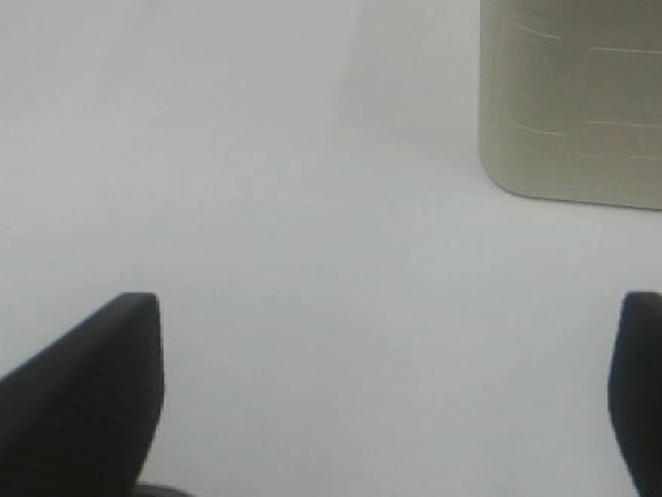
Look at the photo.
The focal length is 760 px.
Input: Lateral offset direction of the beige basket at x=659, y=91 relative to the TCP: left or right?
Output: right
Input: How much further along its pointing direction must the tool tip go to reach the level of the beige basket?
Output: approximately 22.5cm
